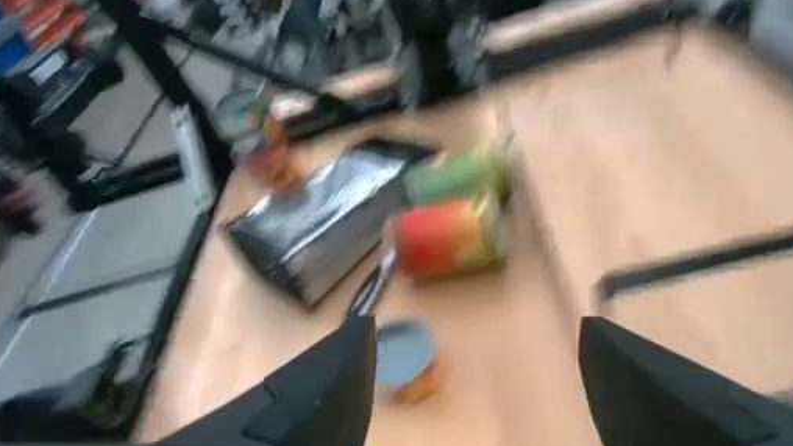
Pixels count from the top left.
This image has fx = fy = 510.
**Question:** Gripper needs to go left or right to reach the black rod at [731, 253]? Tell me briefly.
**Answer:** Right.

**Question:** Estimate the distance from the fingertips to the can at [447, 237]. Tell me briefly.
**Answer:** The gap is 34.3 cm.

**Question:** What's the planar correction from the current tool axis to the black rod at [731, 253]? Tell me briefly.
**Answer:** Move 19.7 cm to the right and 7.3 cm down.

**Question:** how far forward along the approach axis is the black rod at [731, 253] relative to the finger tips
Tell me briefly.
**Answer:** Roughly 23.8 cm ahead of the tips.

